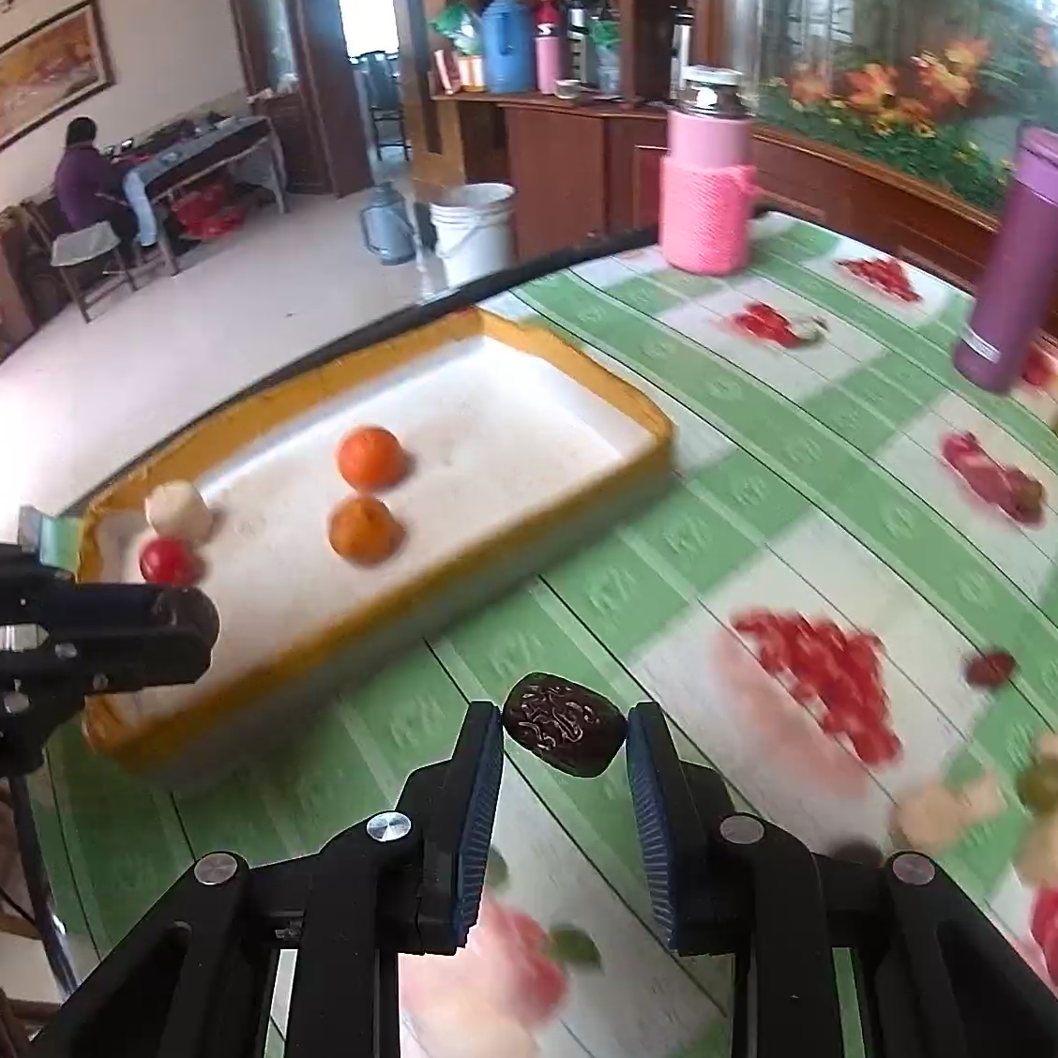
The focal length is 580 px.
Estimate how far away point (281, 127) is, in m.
2.666
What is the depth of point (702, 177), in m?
0.360
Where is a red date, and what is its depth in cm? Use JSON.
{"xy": [990, 666], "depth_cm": 20.5}
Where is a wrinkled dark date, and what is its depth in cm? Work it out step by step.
Position in the image: (562, 724)
Opposite edges: (507, 696), (617, 751)
Span in the image = √((617 - 507)² + (751 - 696)²) = 123 px
Real span ≈ 2.6 cm
Depth = focal length × real span / span in the image = 580 × 2.6 / 123 = 12.3 cm
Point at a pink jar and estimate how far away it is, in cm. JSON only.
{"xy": [706, 193], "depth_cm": 37.0}
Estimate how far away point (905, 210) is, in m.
0.834
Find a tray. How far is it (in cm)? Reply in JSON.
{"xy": [660, 437], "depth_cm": 24.9}
